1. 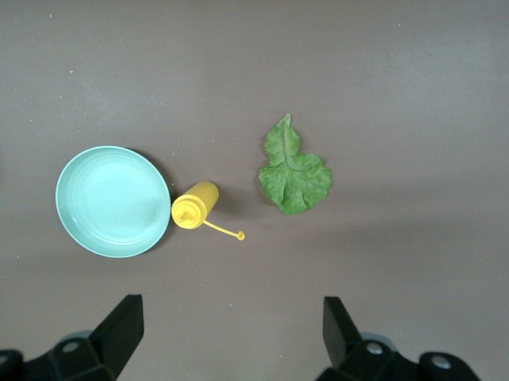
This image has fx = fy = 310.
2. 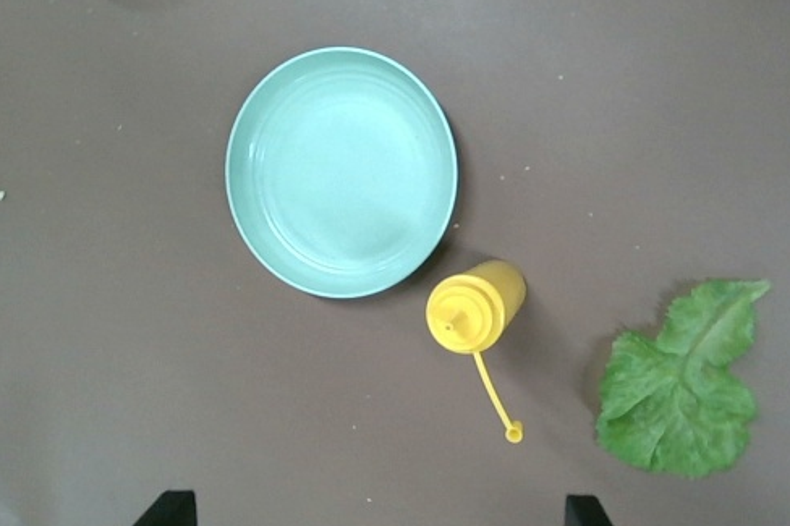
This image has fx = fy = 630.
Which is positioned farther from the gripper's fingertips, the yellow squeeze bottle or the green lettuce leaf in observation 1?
The green lettuce leaf
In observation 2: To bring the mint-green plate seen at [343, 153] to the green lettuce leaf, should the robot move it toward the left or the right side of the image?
Right
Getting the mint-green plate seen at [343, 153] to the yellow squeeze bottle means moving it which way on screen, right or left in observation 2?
Right
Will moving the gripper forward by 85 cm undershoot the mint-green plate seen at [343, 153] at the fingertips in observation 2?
No
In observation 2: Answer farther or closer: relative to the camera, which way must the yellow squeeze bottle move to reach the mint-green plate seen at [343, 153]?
Farther
